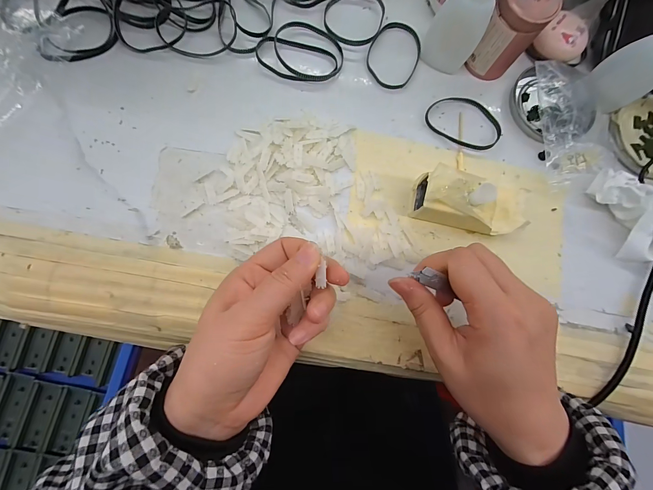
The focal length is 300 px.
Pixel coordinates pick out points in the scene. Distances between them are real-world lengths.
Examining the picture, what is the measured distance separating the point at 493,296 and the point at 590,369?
6.64 inches

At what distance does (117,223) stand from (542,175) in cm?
36.5

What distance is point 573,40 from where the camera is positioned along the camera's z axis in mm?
279

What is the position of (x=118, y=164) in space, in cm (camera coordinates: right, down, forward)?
(-17.3, -6.7, 25.1)

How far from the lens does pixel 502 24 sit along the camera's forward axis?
9.50 inches

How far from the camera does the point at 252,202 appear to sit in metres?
0.251

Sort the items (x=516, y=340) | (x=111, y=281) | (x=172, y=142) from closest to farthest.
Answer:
(x=516, y=340), (x=111, y=281), (x=172, y=142)

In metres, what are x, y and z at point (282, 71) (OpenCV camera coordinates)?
(-0.040, -0.156, 0.271)

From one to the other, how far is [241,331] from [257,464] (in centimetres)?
9.3

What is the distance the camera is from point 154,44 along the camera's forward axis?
0.872 feet

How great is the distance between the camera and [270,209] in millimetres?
250

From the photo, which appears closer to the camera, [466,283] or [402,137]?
[466,283]

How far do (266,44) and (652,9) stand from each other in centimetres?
36.2

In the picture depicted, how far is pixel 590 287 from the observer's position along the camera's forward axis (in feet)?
0.869

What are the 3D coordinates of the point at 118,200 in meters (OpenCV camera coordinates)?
(-0.170, -0.037, 0.246)

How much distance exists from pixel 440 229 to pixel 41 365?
620 mm

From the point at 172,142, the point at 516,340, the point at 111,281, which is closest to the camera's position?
the point at 516,340

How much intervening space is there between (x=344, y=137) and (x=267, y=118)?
0.070 metres

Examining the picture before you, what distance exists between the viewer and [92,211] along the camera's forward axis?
0.802 feet

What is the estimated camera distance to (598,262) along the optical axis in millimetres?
269

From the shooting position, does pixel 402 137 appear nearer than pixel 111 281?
No

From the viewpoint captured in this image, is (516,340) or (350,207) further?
(350,207)

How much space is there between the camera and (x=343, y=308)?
0.244 metres
